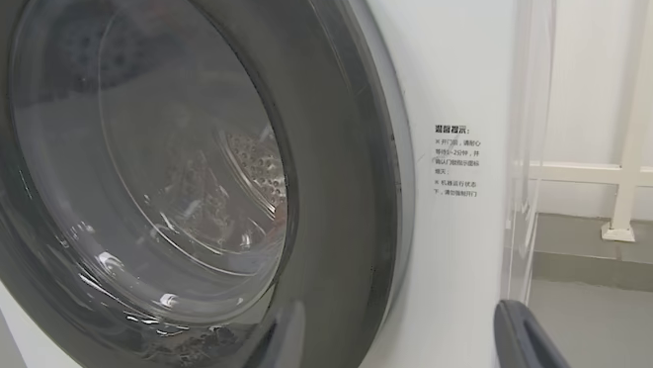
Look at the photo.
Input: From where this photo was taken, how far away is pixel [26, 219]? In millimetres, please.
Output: 494 millimetres
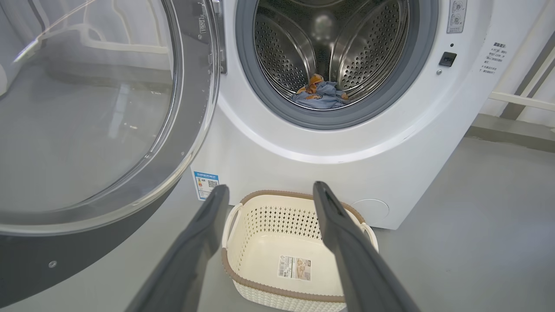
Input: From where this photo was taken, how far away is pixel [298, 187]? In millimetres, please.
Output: 514 millimetres
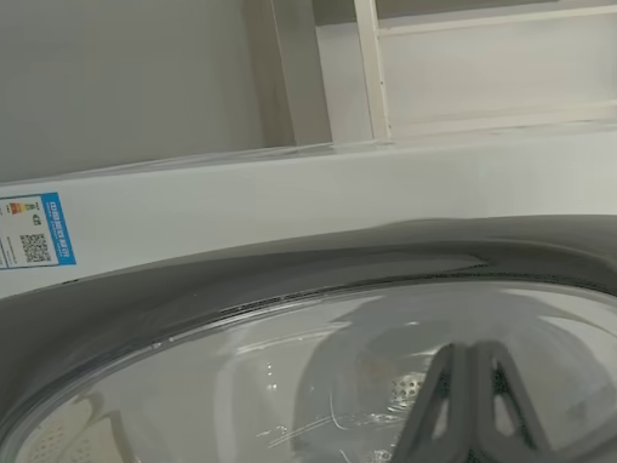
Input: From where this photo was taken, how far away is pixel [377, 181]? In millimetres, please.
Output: 489 millimetres
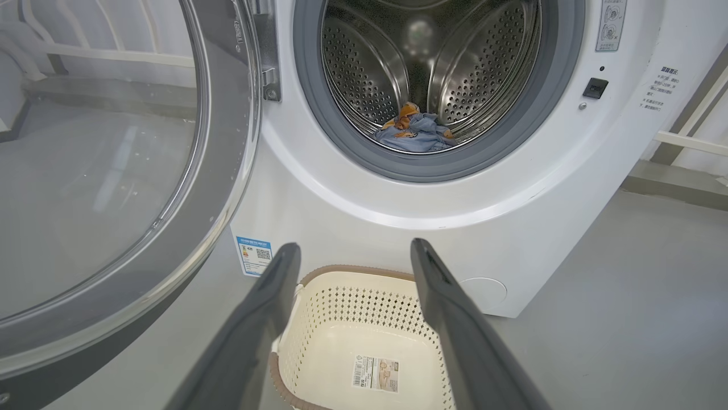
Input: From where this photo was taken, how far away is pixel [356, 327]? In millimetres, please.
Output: 514 millimetres
